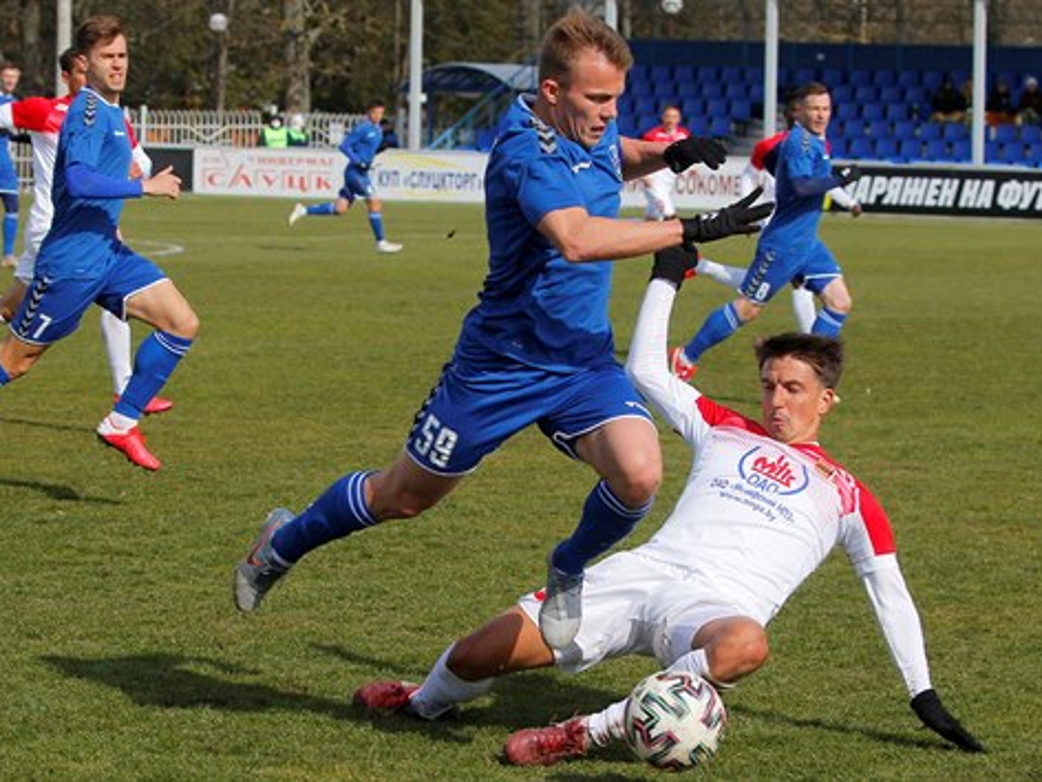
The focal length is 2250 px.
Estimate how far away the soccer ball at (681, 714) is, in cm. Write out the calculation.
Edge pixels: (624, 719), (726, 719)
Physical size ≈ 25.6 cm
Apparent size = 726 − 624 = 102 px
Depth = focal length × physical size ÷ apparent size = 2250 × 25.6 ÷ 102 = 564.7 cm
